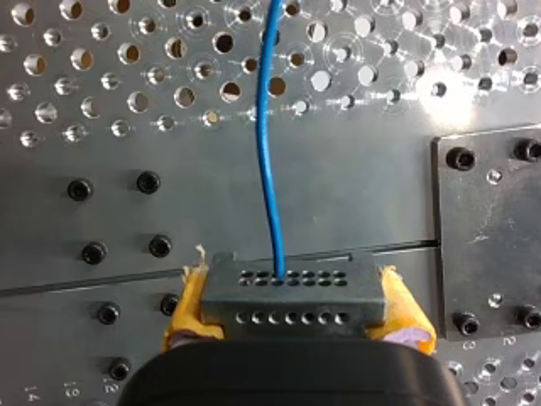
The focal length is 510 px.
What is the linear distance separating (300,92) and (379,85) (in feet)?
0.114

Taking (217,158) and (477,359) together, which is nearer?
(217,158)

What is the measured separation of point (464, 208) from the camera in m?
0.231

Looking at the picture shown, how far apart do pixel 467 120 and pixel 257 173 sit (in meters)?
0.096

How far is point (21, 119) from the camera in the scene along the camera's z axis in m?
0.226

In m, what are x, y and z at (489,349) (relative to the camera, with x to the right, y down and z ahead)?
(0.110, 0.073, 0.252)

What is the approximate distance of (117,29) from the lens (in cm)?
21.7

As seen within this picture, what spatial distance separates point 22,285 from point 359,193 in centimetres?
16.4

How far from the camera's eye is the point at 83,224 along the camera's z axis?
0.237m

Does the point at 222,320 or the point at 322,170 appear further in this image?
the point at 322,170

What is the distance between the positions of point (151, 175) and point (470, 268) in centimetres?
15.4

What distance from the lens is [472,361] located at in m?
0.253

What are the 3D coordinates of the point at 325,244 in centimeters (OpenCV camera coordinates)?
(2.6, 2.0, 23.9)

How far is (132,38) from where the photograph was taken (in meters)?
0.218

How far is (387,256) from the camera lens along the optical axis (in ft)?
0.788

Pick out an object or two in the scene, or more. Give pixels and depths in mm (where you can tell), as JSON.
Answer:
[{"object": "dark grey connector", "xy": [291, 296], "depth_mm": 109}, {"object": "bolted metal plate", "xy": [492, 229], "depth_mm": 233}, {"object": "cable", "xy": [262, 149]}]

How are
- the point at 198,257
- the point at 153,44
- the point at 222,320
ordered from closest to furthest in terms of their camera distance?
the point at 222,320 < the point at 153,44 < the point at 198,257

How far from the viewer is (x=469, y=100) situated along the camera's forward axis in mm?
224
